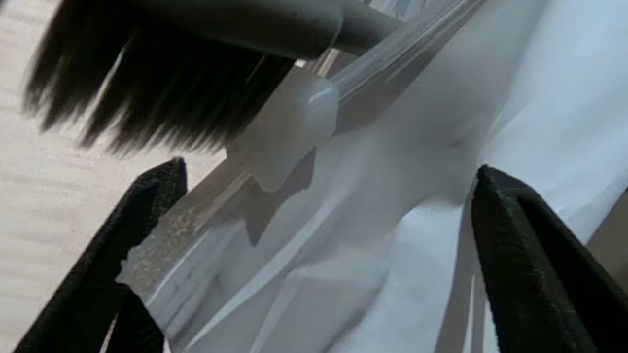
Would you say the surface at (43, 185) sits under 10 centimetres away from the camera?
No
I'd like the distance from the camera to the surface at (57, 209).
Maybe 26.7 centimetres.
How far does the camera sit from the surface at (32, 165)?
The camera is 27.6 centimetres from the surface at (32, 165).
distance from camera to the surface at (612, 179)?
It's 14.4 centimetres away.
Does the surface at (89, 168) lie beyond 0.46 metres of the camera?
No
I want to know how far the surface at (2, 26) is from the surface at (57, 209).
That's roughly 11.5 centimetres.
